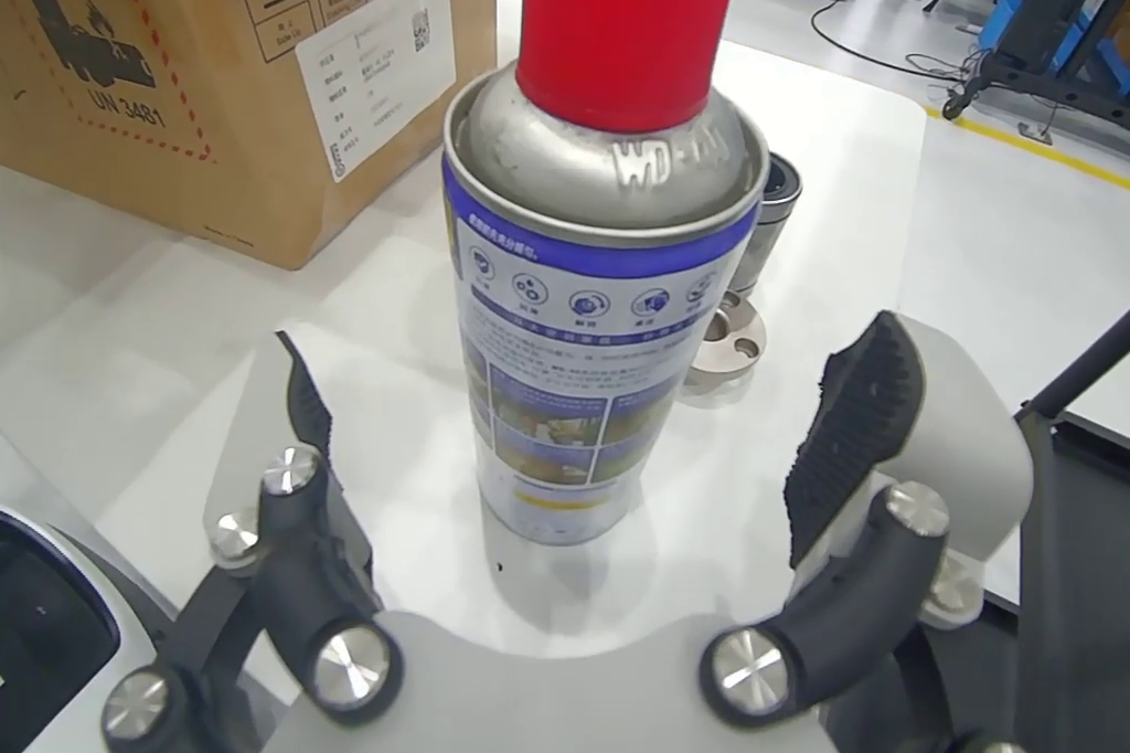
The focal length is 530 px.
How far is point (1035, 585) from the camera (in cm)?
39.4
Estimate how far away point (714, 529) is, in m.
0.21
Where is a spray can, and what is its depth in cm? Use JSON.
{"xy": [605, 183], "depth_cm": 8.8}
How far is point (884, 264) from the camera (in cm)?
31.9
